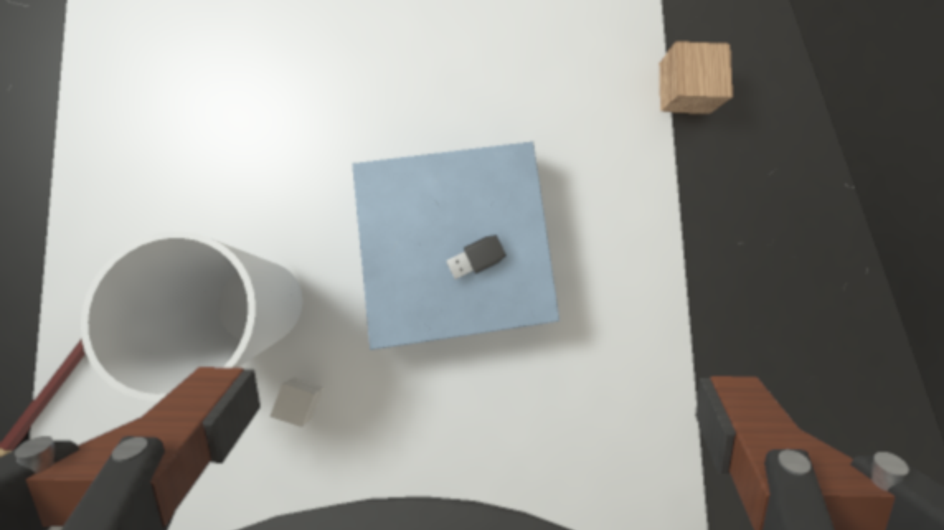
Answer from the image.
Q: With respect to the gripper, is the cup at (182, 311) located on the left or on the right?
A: Left for the cup at (182, 311).
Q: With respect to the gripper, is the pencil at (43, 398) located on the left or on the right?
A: Left for the pencil at (43, 398).
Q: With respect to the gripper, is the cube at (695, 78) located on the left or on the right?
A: Right for the cube at (695, 78).
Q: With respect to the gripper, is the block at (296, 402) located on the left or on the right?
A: Left for the block at (296, 402).
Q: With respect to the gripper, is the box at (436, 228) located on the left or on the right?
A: Left for the box at (436, 228).
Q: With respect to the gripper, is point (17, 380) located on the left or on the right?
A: Left for point (17, 380).
